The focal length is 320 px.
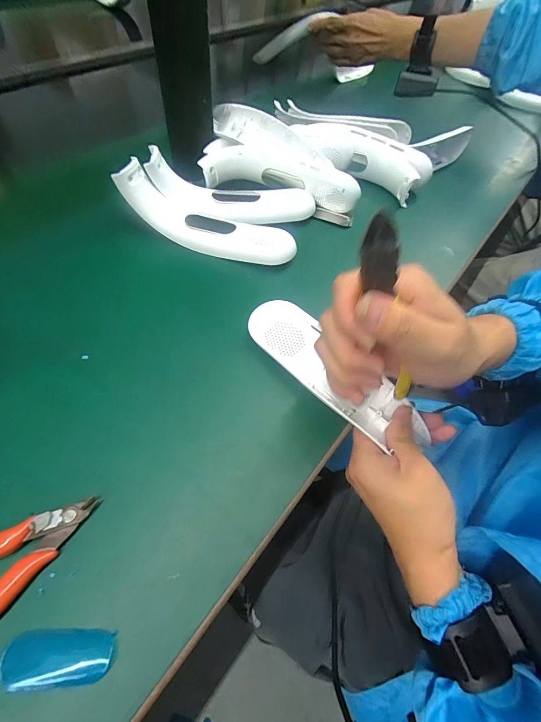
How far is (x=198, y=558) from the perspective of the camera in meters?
0.209

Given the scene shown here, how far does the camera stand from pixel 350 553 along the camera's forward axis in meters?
0.360

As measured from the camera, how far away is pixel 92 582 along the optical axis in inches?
7.81

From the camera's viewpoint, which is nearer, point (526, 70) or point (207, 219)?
point (207, 219)

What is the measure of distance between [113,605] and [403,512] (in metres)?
0.198

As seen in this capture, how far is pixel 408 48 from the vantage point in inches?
23.08

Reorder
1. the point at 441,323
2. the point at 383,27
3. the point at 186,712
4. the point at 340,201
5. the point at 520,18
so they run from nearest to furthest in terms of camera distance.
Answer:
the point at 441,323 → the point at 340,201 → the point at 520,18 → the point at 383,27 → the point at 186,712

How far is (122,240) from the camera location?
1.183 ft

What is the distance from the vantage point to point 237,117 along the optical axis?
42.6cm

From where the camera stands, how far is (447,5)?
5.574 ft

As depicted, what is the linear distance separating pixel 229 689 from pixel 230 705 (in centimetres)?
2.6

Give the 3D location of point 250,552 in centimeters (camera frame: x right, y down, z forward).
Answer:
(-1.3, 12.8, 21.6)

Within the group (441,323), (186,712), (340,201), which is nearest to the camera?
(441,323)

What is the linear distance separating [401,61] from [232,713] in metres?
1.355

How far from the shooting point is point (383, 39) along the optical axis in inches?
22.94

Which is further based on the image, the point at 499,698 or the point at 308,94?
the point at 308,94

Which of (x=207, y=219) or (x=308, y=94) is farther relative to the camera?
(x=308, y=94)

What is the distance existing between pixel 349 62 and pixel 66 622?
35.16 inches

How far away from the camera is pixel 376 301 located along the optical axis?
6.84 inches

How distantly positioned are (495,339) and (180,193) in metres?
0.356

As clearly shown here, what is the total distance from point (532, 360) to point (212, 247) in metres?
0.310

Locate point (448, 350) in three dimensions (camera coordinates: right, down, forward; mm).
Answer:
(101, -6, 185)

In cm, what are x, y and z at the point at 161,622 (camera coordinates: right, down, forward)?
(-6.5, 15.5, 19.2)
